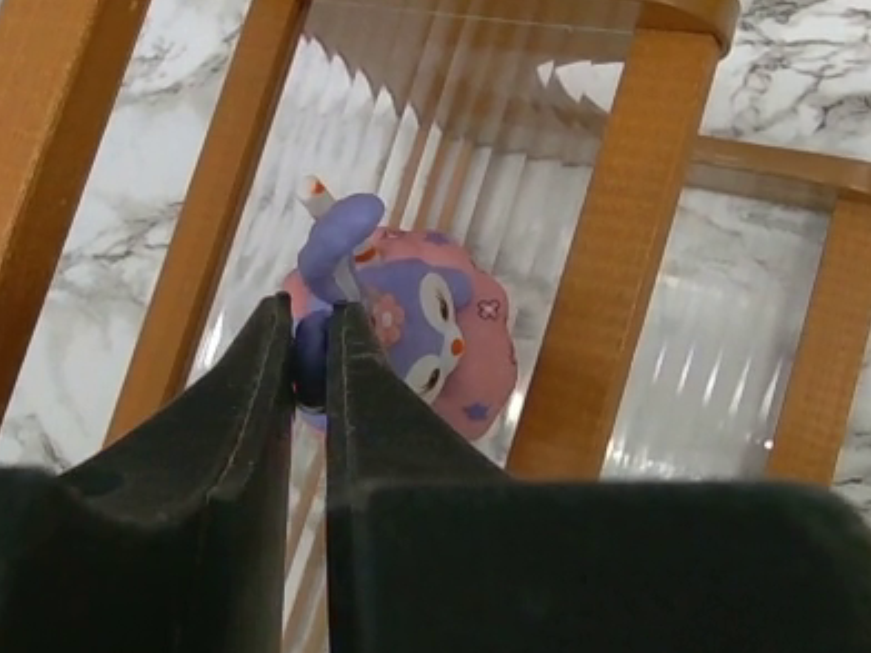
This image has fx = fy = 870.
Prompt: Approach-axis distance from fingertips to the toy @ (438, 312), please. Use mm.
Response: 19 mm

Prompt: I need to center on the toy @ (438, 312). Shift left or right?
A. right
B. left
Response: A

